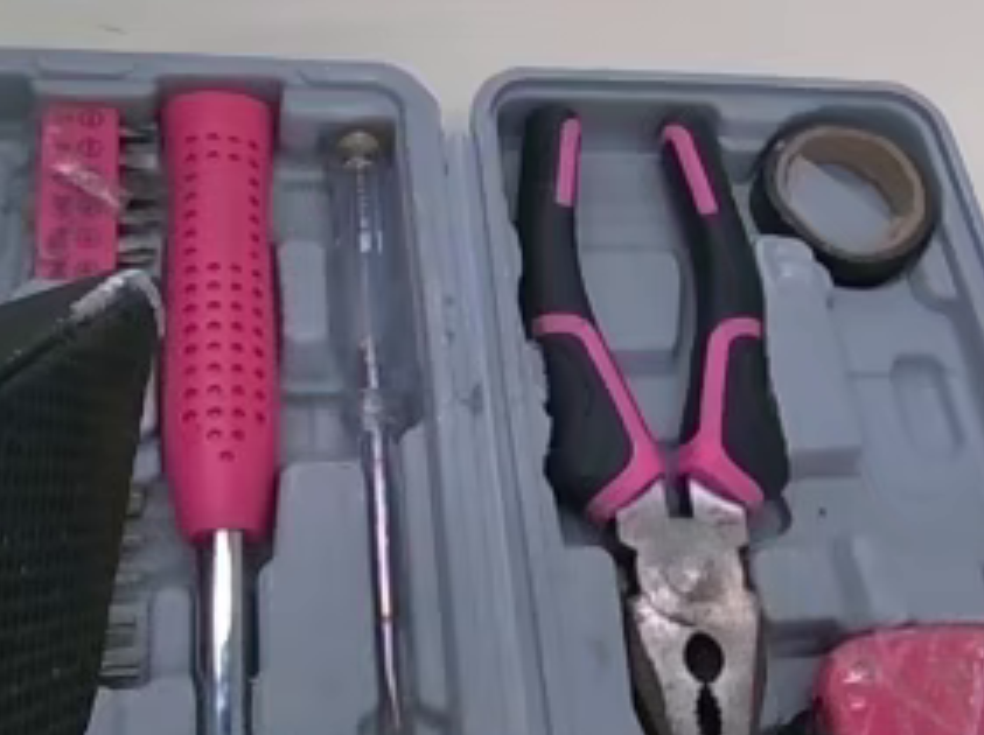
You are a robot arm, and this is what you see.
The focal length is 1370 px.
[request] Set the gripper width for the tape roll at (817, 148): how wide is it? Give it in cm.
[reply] about 4.2 centimetres
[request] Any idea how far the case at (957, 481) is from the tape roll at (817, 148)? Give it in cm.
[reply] about 8.6 centimetres
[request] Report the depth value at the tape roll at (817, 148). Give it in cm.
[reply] about 33.2 centimetres
